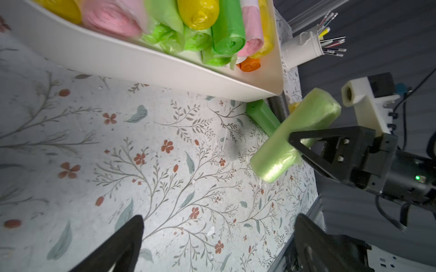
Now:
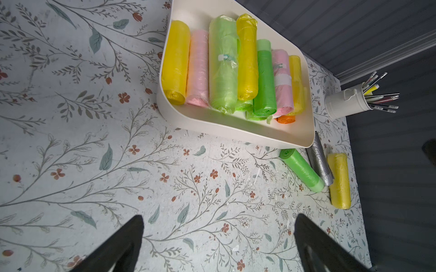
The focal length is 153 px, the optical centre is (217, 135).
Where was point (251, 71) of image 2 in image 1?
out of view
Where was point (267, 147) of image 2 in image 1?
[232, 102]
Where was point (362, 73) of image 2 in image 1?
[312, 18]
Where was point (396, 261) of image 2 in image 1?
[334, 186]
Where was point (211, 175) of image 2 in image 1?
[163, 148]
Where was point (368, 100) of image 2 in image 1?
[321, 45]
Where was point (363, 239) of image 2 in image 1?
[312, 176]
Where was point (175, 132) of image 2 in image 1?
[77, 83]
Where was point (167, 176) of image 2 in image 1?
[75, 167]
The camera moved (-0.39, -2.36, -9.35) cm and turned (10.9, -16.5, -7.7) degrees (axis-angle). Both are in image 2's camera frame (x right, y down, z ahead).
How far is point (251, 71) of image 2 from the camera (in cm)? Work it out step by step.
In image 1: out of view, so can't triangulate
Depth by eye ≈ 27.3 cm
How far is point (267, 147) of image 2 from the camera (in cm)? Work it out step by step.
In image 1: (232, 102)
Lens distortion: small
Without the rotation = (232, 102) rotated by (-10.9, 16.5, 7.7) degrees = (281, 136)
Shift in x = 281 − 267 = 14 px
Pixels from centre = 281 − 217 = 64 px
Depth = (focal length × move right − pixels from centre × move ahead) / shift = (153 × (-0.39) − 64 × (-9.35)) / 14 = (-59.67 − (-598.4)) / 14 = 538.73 / 14 = 38.5 cm
